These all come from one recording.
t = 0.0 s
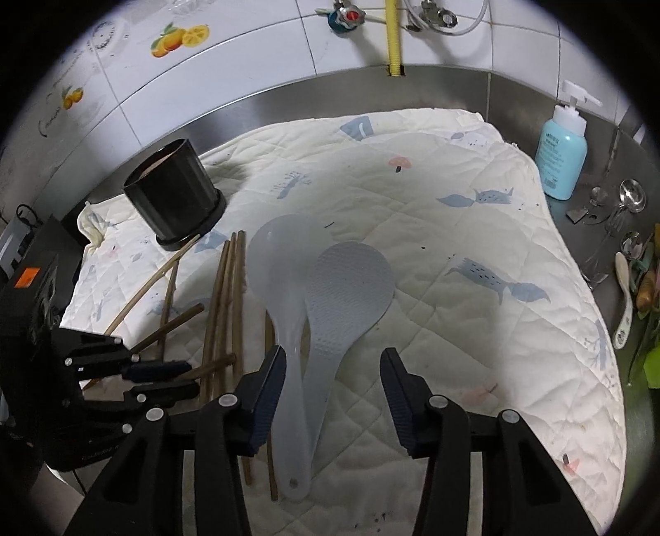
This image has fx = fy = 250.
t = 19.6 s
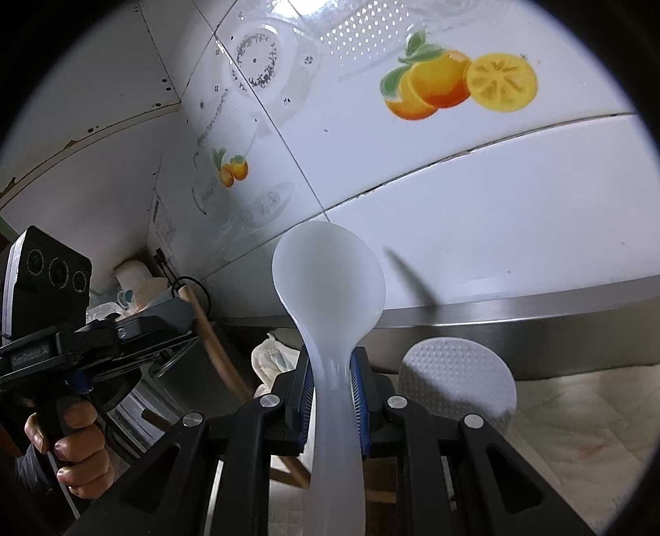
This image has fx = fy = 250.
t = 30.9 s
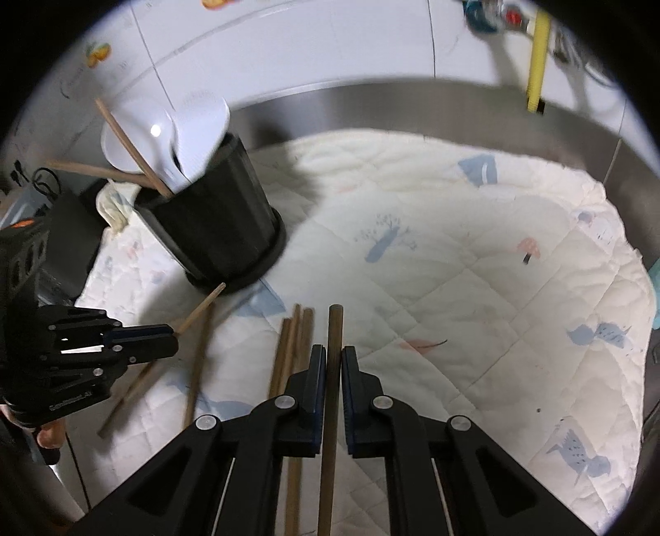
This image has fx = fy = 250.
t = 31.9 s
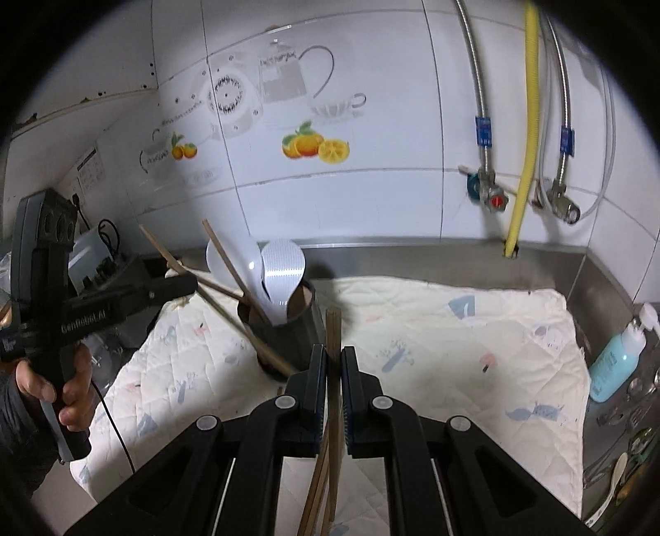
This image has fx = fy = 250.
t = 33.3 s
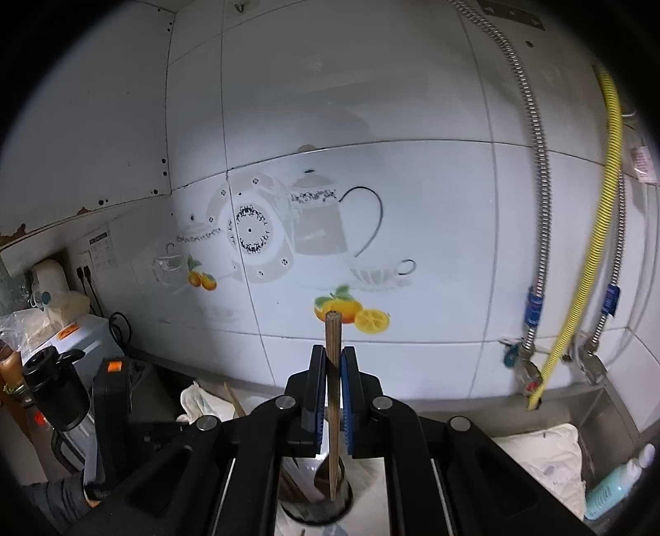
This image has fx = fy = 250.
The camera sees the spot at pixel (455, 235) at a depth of 10.1in.
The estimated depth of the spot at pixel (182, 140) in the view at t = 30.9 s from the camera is 7.0in.
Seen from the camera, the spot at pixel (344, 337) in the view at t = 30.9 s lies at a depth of 6.9in.
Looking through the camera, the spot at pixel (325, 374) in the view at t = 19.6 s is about 4.5in away.
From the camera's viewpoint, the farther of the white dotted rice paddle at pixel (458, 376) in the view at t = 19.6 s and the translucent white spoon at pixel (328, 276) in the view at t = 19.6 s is the translucent white spoon.
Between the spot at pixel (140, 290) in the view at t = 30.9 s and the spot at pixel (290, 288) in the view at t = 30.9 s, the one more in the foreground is the spot at pixel (290, 288) in the view at t = 30.9 s.
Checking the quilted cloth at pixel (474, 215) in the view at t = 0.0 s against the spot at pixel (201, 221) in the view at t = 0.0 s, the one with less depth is the quilted cloth at pixel (474, 215) in the view at t = 0.0 s.
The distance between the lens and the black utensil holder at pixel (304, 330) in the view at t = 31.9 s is 11.7in.
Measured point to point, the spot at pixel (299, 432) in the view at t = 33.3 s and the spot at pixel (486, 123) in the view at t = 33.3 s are 12.4in apart.
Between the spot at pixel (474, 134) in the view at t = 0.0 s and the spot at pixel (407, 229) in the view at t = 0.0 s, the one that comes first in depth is the spot at pixel (407, 229) in the view at t = 0.0 s.
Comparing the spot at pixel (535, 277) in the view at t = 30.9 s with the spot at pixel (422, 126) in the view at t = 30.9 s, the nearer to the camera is the spot at pixel (535, 277) in the view at t = 30.9 s.
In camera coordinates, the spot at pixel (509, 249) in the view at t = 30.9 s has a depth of 7.2in.
